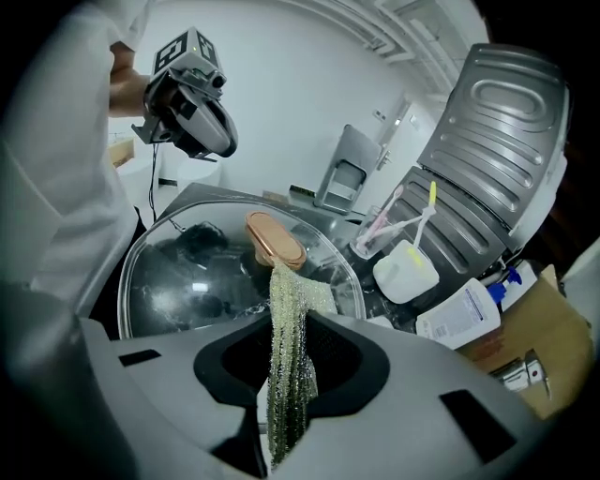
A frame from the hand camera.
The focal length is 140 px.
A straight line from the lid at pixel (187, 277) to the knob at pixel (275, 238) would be 11 centimeters long.
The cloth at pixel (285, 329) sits 8 centimeters from the camera.
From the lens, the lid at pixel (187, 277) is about 13 centimeters away.
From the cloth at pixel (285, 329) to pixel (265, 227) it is 9 centimeters.
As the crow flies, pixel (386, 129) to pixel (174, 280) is 256 centimeters.
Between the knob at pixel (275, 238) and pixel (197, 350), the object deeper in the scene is the knob at pixel (275, 238).
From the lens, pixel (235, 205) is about 24 centimeters away.
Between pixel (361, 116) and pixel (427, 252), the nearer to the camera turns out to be pixel (427, 252).
